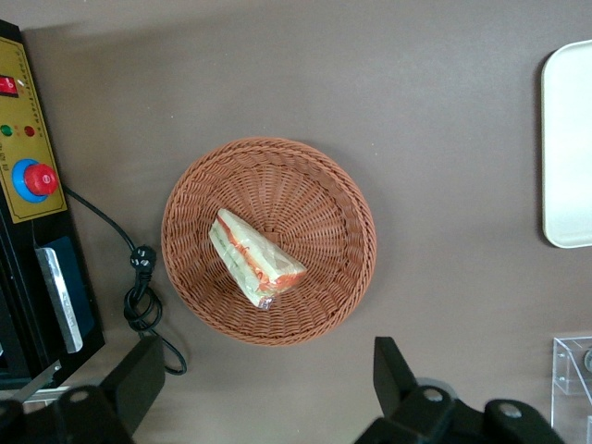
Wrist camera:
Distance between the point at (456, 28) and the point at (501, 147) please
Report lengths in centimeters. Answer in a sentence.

Measured point to point, the point at (456, 28) and the point at (501, 147) are 16.7 cm apart.

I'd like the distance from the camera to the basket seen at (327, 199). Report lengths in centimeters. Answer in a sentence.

The distance from the camera to the basket seen at (327, 199) is 50.8 cm.

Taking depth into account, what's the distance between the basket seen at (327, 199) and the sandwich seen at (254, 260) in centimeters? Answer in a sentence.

The 3D distance between the basket seen at (327, 199) and the sandwich seen at (254, 260) comes to 14.1 cm.

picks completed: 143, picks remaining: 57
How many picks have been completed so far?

143 picks

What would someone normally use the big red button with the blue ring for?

Stopping the machine in an emergency

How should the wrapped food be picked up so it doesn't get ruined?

Grip it gently around the middle so the soft filling isn't squashed out.

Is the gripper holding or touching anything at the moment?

Nothing that can be seen

